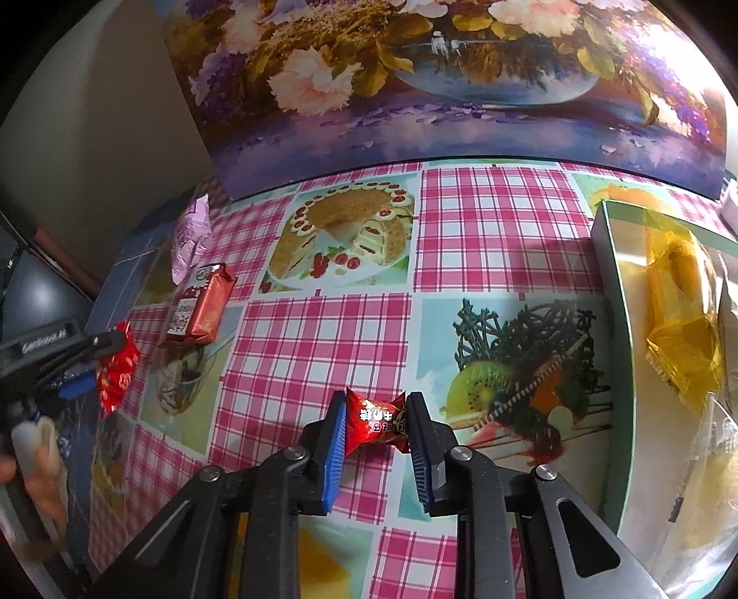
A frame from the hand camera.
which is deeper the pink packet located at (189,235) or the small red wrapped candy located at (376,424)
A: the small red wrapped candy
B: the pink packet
B
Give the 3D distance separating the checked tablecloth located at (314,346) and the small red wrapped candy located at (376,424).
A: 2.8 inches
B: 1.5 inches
A
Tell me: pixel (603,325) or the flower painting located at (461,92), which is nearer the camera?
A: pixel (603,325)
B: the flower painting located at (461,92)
A
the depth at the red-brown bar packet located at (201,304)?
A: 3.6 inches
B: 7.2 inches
B
